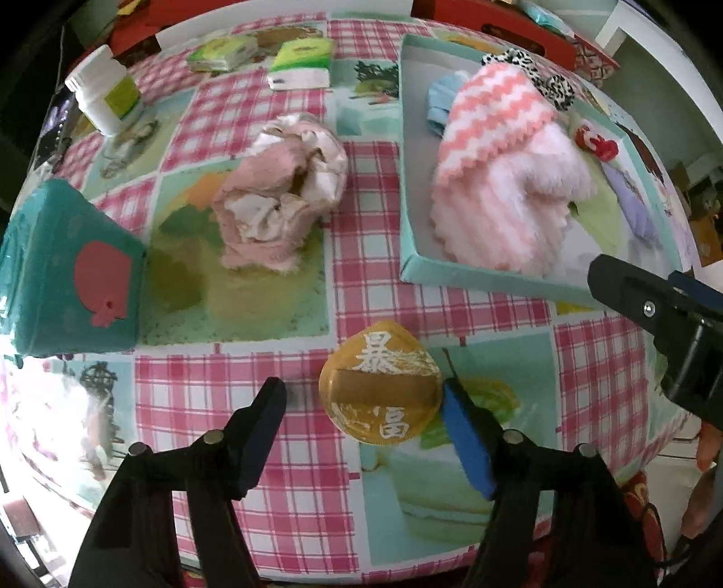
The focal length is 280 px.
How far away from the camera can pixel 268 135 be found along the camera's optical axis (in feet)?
0.373

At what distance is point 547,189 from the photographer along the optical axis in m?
0.117

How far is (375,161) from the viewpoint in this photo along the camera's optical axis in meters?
0.147

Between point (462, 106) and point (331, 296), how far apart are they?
0.133 m

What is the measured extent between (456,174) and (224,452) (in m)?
0.148

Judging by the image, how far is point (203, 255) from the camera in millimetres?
132

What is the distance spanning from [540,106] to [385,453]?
218 mm

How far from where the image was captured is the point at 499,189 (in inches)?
4.72

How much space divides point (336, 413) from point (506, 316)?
9.9 cm

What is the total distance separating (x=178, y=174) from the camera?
140mm

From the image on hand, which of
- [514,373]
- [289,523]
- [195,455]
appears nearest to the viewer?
[195,455]

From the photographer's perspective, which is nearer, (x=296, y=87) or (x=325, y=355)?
(x=325, y=355)

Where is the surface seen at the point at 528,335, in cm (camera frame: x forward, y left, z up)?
(13.1, -9.2, -1.3)

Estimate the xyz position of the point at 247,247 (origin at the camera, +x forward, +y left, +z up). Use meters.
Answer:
(0.117, 0.052, 0.029)

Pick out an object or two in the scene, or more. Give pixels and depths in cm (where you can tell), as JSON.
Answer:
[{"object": "table", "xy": [218, 392], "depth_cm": 12.0}, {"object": "white bottle", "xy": [103, 92]}]

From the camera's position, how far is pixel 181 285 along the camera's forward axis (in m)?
0.129

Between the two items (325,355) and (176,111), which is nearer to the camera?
(325,355)

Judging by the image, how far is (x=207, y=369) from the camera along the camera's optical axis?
0.400 ft
